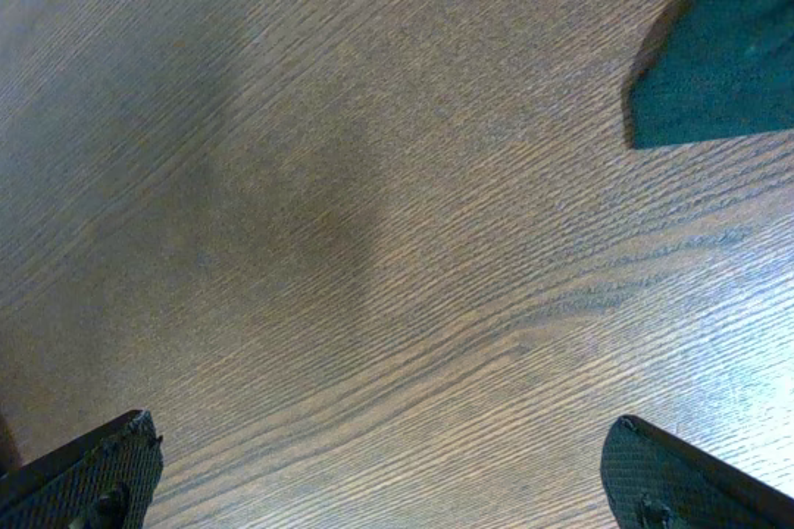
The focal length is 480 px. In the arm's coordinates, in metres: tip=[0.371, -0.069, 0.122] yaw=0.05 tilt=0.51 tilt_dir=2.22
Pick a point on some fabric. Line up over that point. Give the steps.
Fabric: at (753, 72)
Going straight down, the gripper lands at: (468, 333)
Error right in the image ≈ 0.109 m
Error up in the image ≈ 0.107 m
Image right, in the arm's axes = (cos(yaw), sin(yaw)) = (cos(0.05), sin(0.05)) = (0.999, 0.050)
Image up, in the arm's axes = (-sin(yaw), cos(yaw)) = (-0.050, 0.999)
Move = error right × image right + error up × image up = 0.109 × (0.999, 0.050) + 0.107 × (-0.050, 0.999) = (0.104, 0.112) m
Target = tip + move = (0.371, -0.069) + (0.104, 0.112) = (0.475, 0.043) m
Length of the move = √(0.104² + 0.112²) = 0.153 m
Lined up to begin with (within 0.02 m)? 0.153 ≥ 0.02, so no
